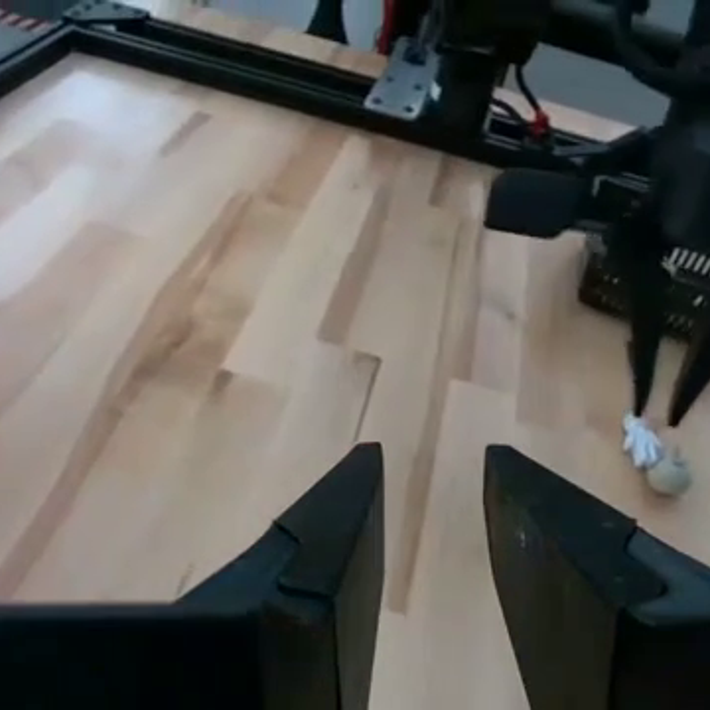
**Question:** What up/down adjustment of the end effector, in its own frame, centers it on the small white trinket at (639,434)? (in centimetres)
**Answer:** down: 11.4 centimetres

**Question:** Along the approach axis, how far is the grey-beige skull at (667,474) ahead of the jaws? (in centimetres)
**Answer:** 21.7 centimetres

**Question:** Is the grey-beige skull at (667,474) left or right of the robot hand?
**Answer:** right

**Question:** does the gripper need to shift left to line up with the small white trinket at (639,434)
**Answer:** nope

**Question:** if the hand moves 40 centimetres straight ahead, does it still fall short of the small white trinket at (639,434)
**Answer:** nope

